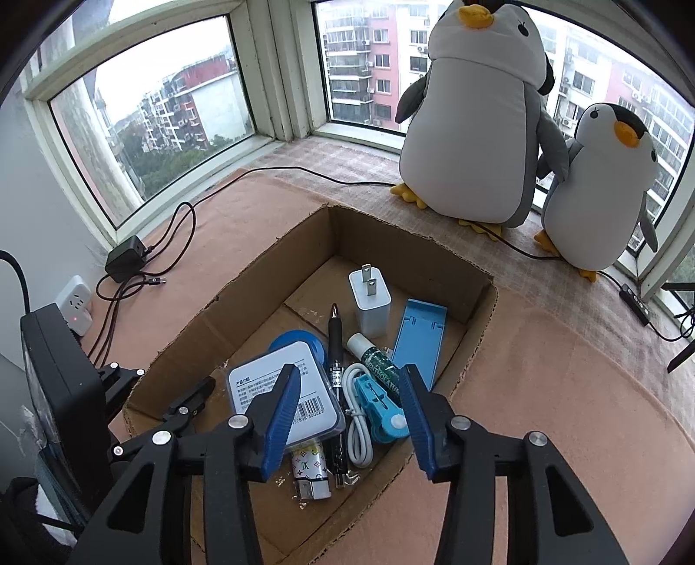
Q: How far is the patterned lighter at <308, 469> from me, looking through this camera? A rough figure will do. Spell it out.
A: One hundred fifty-five millimetres.
Q: Is the teal clip at <382, 412> in excess of 300 millimetres from the lens?
A: No.
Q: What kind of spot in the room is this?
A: A window nook with a cloth-covered ledge
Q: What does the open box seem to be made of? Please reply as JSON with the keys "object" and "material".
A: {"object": "open box", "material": "cardboard"}
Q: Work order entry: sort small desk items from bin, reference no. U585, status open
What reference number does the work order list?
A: U585
Q: distance from camera to the blue stand at <419, 343>? A rough figure will do. Spell it out.
A: Two hundred ten millimetres.
Q: Check whether the distance from the camera to the white plug adapter at <369, 304> exceeds 300 millimetres.
A: No.
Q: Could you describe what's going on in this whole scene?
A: A black gripper with blue-padded fingers reaches over an open box holding small items such as a pen, a white plug and a coiled white cable. Two plush penguins sit behind it by the windows, with black cables trailing around them. Apartment buildings and some trees can be seen outside.
